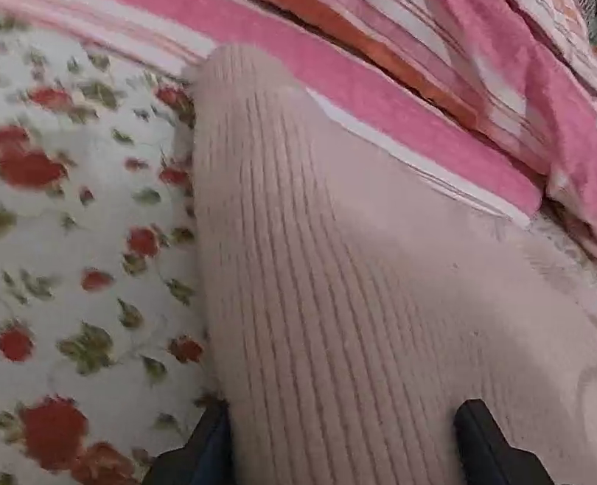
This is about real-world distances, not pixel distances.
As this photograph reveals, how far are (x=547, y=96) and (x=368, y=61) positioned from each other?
0.488ft

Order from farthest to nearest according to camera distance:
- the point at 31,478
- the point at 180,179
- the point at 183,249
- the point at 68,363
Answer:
the point at 180,179 > the point at 183,249 > the point at 68,363 > the point at 31,478

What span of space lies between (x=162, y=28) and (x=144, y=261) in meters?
0.154

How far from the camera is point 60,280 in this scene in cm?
12.4

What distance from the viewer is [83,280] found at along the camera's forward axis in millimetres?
129

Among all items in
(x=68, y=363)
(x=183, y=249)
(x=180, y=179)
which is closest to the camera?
(x=68, y=363)

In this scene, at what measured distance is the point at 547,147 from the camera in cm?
35.4

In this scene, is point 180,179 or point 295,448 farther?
point 180,179

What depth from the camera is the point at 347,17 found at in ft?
0.959

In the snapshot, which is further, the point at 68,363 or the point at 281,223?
the point at 281,223

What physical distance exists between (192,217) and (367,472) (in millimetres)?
118

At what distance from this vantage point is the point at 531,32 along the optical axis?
30.4cm

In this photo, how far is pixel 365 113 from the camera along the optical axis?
11.66 inches

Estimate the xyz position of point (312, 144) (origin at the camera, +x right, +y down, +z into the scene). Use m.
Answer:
(0.005, -0.037, 0.170)

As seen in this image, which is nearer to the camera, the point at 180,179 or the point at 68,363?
the point at 68,363

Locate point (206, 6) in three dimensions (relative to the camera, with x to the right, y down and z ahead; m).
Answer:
(-0.061, -0.152, 0.258)

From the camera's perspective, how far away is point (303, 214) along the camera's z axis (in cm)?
14.0

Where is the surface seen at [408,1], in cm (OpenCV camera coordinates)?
(7.2, -17.1, 27.9)

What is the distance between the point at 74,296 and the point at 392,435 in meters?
0.098

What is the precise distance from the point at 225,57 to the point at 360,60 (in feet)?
0.475

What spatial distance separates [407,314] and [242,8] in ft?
0.810

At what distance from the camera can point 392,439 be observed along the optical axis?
94 millimetres

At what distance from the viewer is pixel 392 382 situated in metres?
0.104
